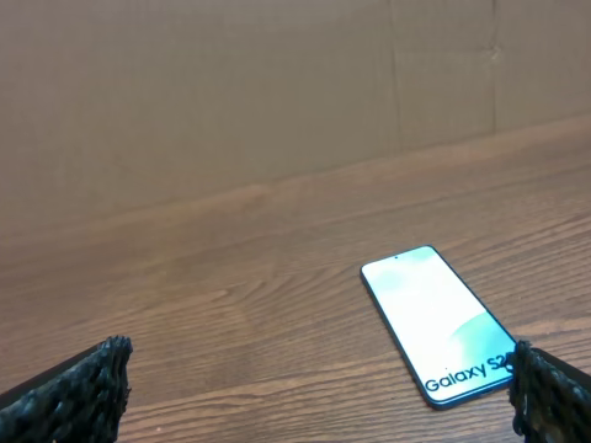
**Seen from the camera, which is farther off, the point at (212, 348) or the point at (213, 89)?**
point at (213, 89)

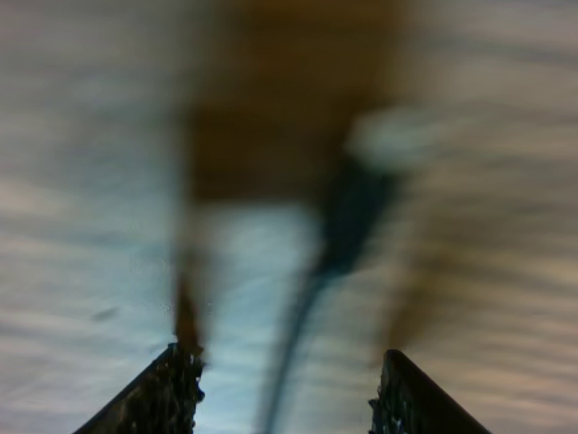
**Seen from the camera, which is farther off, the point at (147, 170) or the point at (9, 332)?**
point at (9, 332)

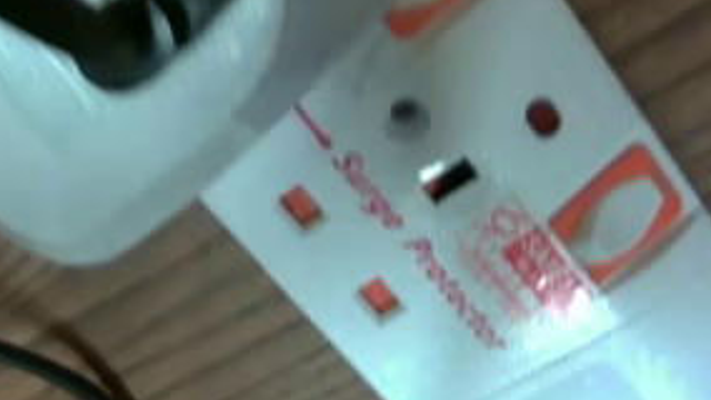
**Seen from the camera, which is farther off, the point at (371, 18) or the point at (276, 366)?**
point at (276, 366)

